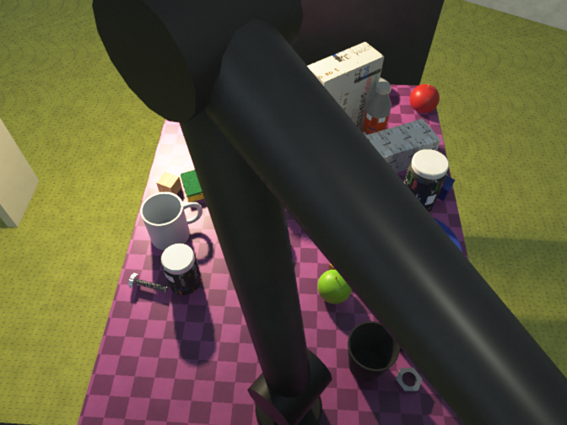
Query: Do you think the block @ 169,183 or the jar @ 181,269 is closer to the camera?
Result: the jar
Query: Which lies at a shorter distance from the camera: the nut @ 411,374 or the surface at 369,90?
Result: the nut @ 411,374
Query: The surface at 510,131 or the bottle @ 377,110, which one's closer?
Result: the bottle @ 377,110
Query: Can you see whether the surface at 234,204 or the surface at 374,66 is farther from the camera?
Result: the surface at 374,66
